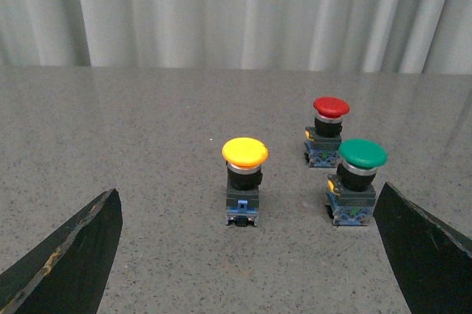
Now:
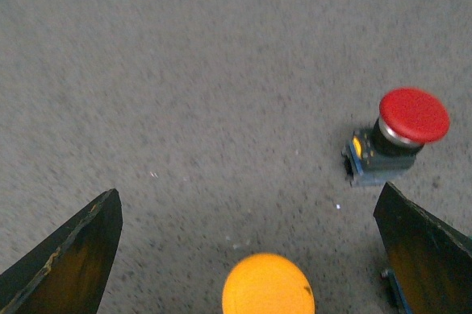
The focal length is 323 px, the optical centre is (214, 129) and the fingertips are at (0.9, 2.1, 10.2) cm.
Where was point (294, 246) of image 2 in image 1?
[269, 189]
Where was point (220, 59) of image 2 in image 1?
[230, 112]
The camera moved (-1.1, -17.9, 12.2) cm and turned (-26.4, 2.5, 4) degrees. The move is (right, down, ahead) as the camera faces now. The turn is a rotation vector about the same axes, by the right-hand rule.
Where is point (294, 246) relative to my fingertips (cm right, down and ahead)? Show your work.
Same point in image 1: (269, 189)
Lens distortion: small
With the camera's turn undone = (269, 189) rotated by (26.4, -2.5, -4) degrees = (254, 34)
Disparity in y = 34 - 246 = -212 px
Pixels from centre = 34 - 129 = -95 px
Depth = (focal length * move down - pixels from centre * move ahead) / disparity = (323 * (-17.9) - (-95) * 12.2) / (-212) = (-5781.7 - (-1159)) / (-212) = -4622.7 / (-212) = 21.8 cm
Right of the camera = (x - centre x) * depth / focal length = (294 - 214) * 21.8 / 323 = 5.4 cm
Down from the camera = (y - centre y) * depth / focal length = (246 - 129) * 21.8 / 323 = 7.9 cm
Offset = (right, down, depth) - fingertips = (5.4, 7.9, 21.8) - (0.9, 2.1, 10.2) = (4.5, 5.8, 11.6) cm
Between the fingers? no
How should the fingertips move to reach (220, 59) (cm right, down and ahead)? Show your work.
Same point in image 1: (230, 112)
Lens distortion: small
With the camera's turn undone = (230, 112) rotated by (26.4, -2.5, -4) degrees = (210, -54)
Disparity in y = -54 - 59 = -113 px
Pixels from centre = -54 - 129 = -183 px
Depth = (focal length * move down - pixels from centre * move ahead) / disparity = (323 * (-17.9) - (-183) * 12.2) / (-113) = (-5781.7 - (-2232.6)) / (-113) = -3549.1 / (-113) = 31.4 cm
Right of the camera = (x - centre x) * depth / focal length = (220 - 214) * 31.4 / 323 = 0.6 cm
Down from the camera = (y - centre y) * depth / focal length = (59 - 129) * 31.4 / 323 = -6.8 cm
Offset = (right, down, depth) - fingertips = (0.6, -6.8, 31.4) - (0.9, 2.1, 10.2) = (-0.3, -8.9, 21.2) cm
Between the fingers? no
